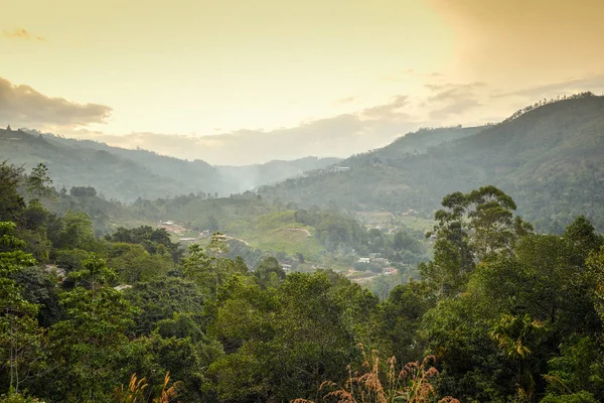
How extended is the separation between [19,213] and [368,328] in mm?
27550

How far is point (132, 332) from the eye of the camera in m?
17.4

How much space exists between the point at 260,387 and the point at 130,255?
23.8 m

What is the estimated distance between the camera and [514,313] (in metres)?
13.8

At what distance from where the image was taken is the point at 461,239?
29688 millimetres

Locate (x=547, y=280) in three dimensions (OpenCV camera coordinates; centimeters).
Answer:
(950, 306, 1385)

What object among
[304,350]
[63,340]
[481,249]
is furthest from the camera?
[481,249]

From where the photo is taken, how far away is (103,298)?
1142 centimetres

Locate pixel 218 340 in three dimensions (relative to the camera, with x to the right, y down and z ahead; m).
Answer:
(-5.24, 8.74, 22.56)

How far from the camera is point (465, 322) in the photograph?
15047 millimetres

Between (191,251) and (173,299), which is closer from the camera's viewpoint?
(173,299)

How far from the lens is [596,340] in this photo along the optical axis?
11.2 m

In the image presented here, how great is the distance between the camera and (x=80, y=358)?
10844mm

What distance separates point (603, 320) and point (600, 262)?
1.83 m

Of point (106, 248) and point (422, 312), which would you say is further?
point (106, 248)

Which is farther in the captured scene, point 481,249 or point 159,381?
point 481,249

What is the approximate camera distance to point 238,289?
16.4 meters

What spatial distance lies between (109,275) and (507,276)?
1525cm

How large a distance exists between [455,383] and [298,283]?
21.4ft

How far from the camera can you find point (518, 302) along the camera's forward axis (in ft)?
45.3

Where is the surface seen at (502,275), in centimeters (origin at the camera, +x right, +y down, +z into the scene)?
(827, 305, 1472)

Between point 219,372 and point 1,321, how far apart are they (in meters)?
7.61

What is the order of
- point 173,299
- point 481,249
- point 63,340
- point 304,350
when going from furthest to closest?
point 481,249 > point 173,299 > point 304,350 > point 63,340
